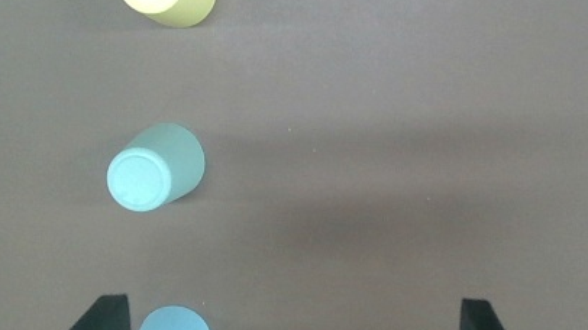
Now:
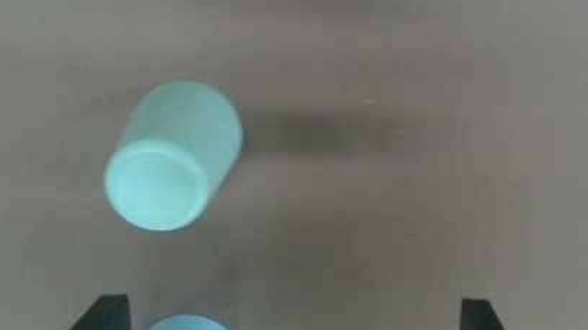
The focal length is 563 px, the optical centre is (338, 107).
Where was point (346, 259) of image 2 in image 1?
[288, 253]
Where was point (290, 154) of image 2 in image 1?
[239, 172]
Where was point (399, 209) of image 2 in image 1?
[322, 210]
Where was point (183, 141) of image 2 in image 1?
[156, 149]
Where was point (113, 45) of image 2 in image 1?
[118, 102]
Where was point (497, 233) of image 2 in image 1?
[399, 226]
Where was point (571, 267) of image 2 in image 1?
[462, 251]
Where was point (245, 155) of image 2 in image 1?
[208, 175]
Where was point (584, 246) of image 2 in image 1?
[469, 233]
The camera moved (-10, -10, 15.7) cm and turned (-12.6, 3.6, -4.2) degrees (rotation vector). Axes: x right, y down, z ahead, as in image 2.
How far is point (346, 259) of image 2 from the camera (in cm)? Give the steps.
In image 1: (288, 253)
Lens distortion: small
Without the rotation = (288, 253) rotated by (12.6, -3.6, 4.2) degrees = (248, 122)
Parallax in y = 122 - 259 = -137 px
Pixels from centre = 122 - 107 = 15 px
Depth = (focal length * move down - pixels from centre * move ahead) / parallax = (563 * (-10) - 15 * 15.7) / (-137) = (-5630 - 235.5) / (-137) = -5865.5 / (-137) = 42.8 cm
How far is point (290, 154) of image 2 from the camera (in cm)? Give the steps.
In image 1: (239, 172)
Lens distortion: small
Without the rotation = (239, 172) rotated by (12.6, -3.6, 4.2) degrees = (202, 39)
Parallax in y = 39 - 154 = -115 px
Pixels from centre = 39 - 107 = -68 px
Depth = (focal length * move down - pixels from centre * move ahead) / parallax = (563 * (-10) - (-68) * 15.7) / (-115) = (-5630 - (-1067.6)) / (-115) = -4562.4 / (-115) = 39.7 cm
